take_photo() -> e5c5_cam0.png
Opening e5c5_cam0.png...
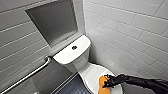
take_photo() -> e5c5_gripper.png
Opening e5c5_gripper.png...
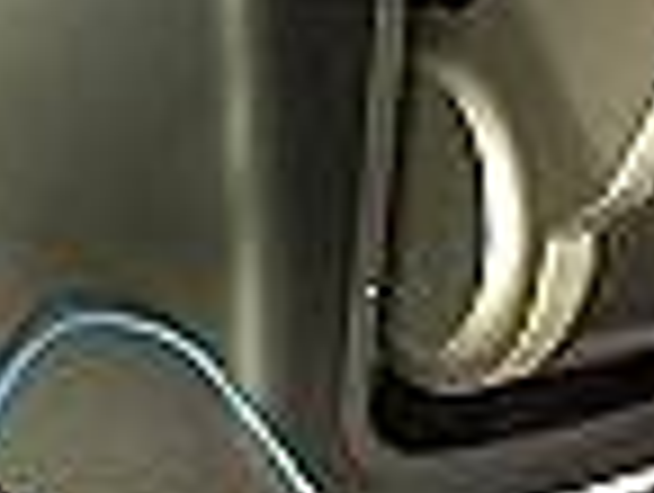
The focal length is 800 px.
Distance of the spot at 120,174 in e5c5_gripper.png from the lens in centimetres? Roughly 25.4cm
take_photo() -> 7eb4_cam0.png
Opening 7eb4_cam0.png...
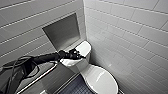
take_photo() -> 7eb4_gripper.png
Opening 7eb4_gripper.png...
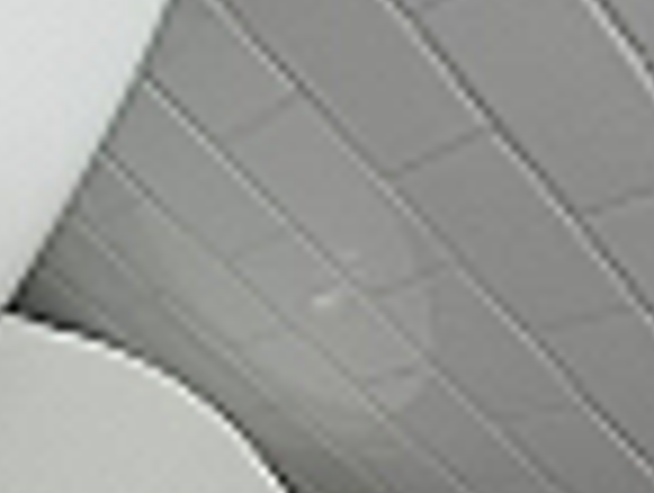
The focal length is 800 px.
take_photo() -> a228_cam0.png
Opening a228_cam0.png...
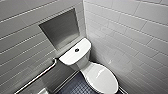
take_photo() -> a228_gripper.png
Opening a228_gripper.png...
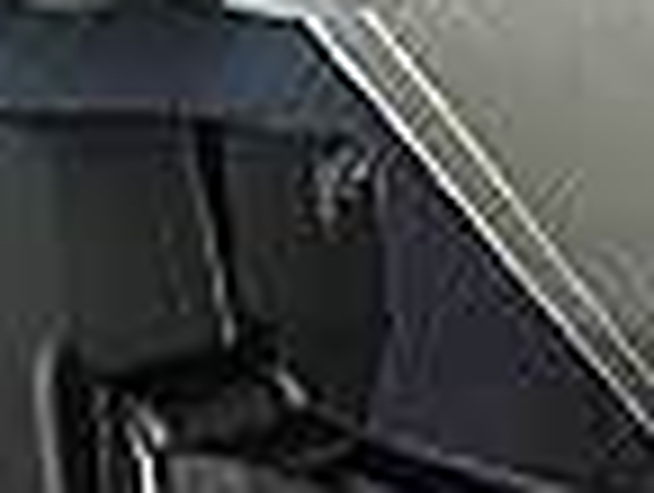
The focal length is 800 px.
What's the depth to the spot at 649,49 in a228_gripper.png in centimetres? Roughly 104.2cm
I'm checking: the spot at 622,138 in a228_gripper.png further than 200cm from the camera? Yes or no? No
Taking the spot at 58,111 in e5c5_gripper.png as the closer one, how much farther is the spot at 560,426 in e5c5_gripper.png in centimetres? Roughly 10.6cm
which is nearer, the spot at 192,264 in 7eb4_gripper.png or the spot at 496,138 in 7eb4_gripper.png The spot at 496,138 in 7eb4_gripper.png
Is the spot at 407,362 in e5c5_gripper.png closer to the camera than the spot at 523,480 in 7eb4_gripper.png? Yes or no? Yes
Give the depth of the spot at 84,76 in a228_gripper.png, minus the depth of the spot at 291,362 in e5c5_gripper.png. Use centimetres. 70.8cm
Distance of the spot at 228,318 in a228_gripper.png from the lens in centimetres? Roughly 83.1cm
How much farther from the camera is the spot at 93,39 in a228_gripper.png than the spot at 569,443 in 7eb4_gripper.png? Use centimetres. 38.5cm
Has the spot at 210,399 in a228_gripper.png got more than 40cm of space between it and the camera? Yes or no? Yes
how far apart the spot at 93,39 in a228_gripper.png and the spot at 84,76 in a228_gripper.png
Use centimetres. Roughly 5.0cm
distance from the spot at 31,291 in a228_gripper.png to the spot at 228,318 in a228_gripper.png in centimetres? Roughly 23.1cm
